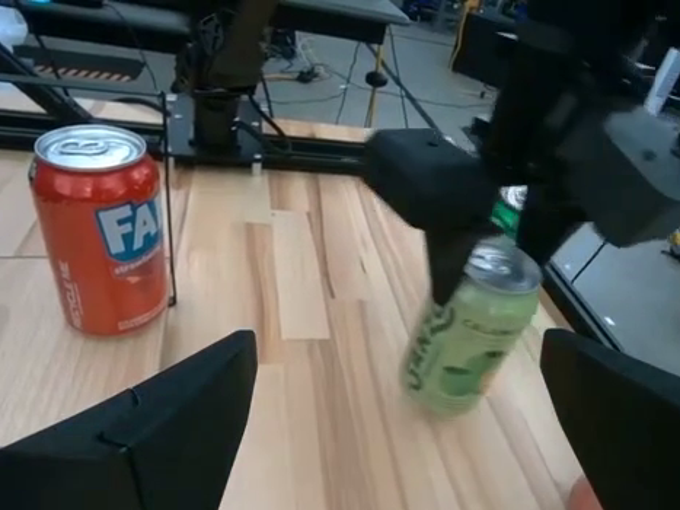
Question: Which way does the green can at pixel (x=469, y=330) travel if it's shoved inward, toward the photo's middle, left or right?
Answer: Left.

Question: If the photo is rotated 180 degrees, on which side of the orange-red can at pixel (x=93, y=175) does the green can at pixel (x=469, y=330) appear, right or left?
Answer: Left.

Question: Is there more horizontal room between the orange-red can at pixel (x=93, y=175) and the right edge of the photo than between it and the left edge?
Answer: Yes.

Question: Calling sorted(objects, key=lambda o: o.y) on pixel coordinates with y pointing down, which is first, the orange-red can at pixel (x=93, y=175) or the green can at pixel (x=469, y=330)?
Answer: The orange-red can.

